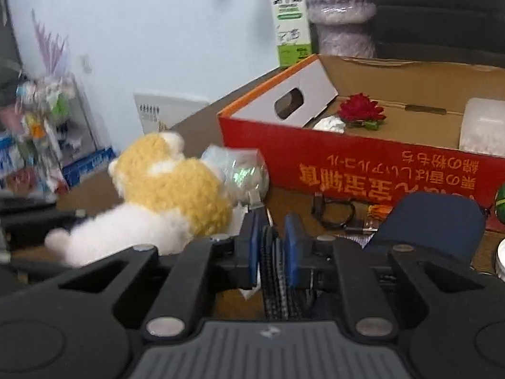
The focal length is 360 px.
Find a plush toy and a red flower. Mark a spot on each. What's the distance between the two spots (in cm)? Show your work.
Plush toy: pixel (174, 195), depth: about 19.8 cm
Red flower: pixel (357, 109), depth: about 43.0 cm
Difference in the image plane: about 17.5 cm
Depth difference = 43.0 - 19.8 = 23.2 cm
Total distance = sqrt(difference in the image plane^2 + depth difference^2) = sqrt(17.5^2 + 23.2^2) = 29.1 cm
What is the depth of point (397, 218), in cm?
23.3
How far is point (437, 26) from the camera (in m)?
0.518
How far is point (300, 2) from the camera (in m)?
0.671
